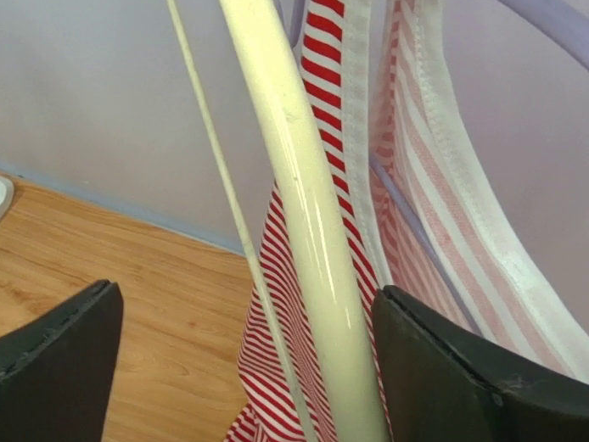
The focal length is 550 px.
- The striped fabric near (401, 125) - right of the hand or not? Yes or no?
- Yes
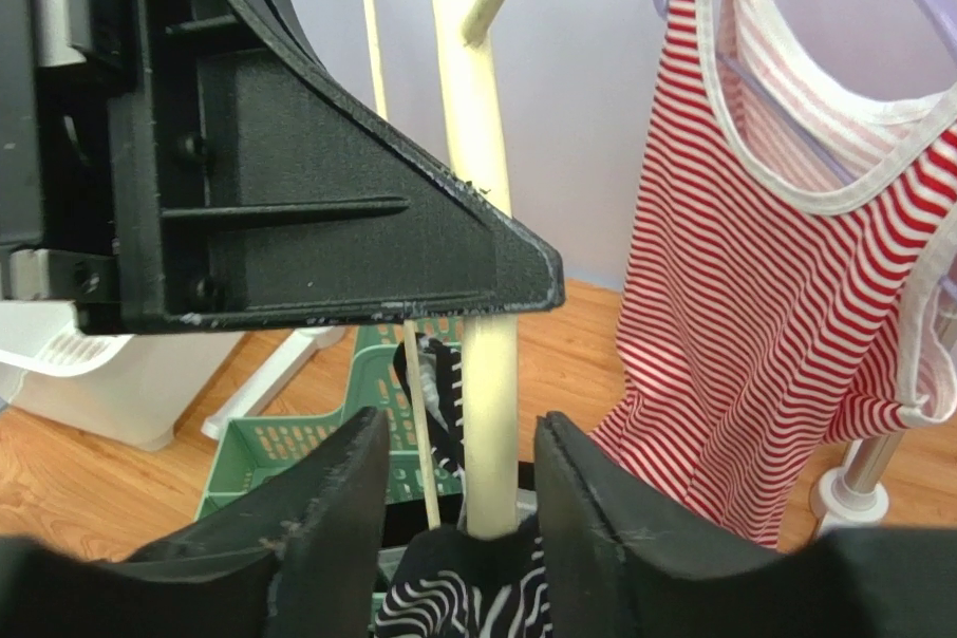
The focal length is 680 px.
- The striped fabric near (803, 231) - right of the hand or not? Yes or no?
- Yes
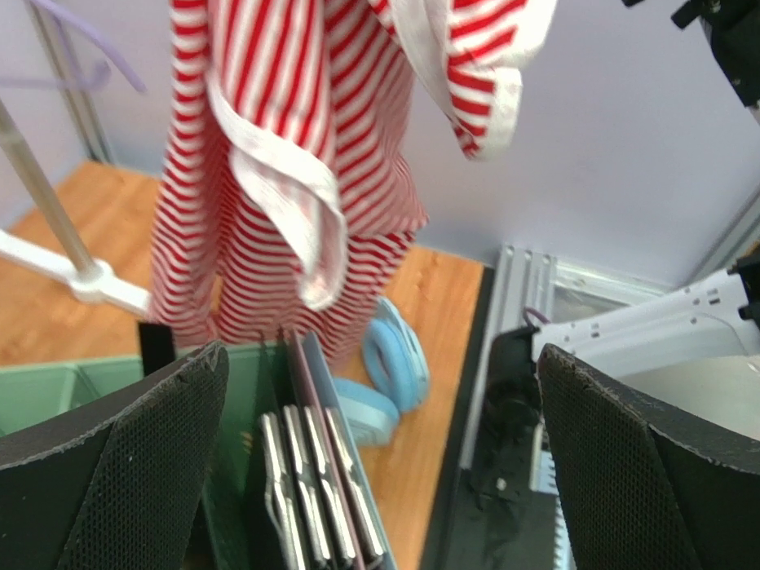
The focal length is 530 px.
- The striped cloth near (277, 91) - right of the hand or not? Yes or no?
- No
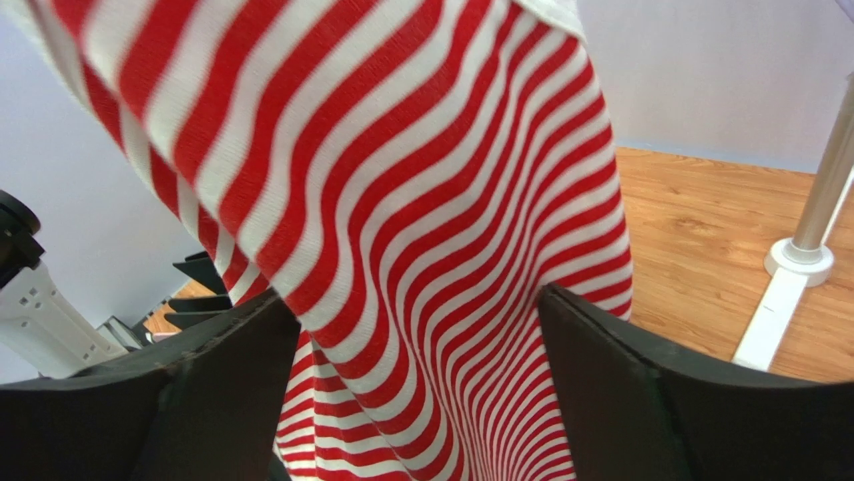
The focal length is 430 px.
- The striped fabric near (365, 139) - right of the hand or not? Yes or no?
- No
